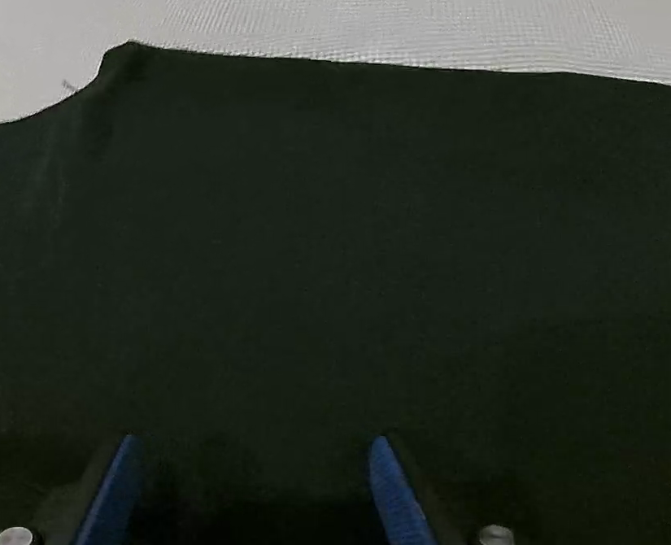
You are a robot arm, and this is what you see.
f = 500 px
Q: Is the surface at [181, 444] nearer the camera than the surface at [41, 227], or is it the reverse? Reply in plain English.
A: Looks like the surface at [181, 444].
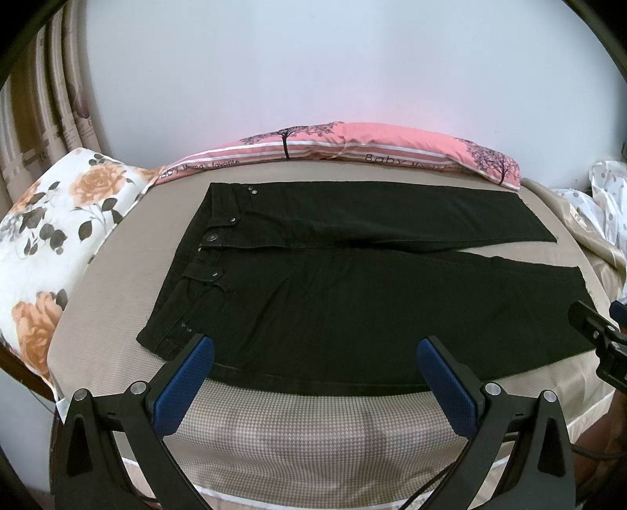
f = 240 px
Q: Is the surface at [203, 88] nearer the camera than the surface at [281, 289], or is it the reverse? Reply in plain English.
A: Looks like the surface at [281, 289].
